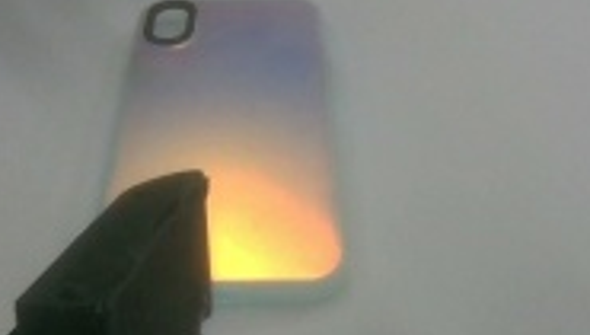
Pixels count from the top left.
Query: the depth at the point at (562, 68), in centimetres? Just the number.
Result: 28.1
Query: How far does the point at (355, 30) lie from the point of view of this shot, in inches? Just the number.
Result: 11.8
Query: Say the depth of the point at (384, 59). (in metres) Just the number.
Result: 0.284
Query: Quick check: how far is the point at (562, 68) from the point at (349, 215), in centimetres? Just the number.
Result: 12.4
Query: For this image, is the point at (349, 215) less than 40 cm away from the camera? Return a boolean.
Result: True
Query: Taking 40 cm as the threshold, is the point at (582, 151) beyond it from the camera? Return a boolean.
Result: False
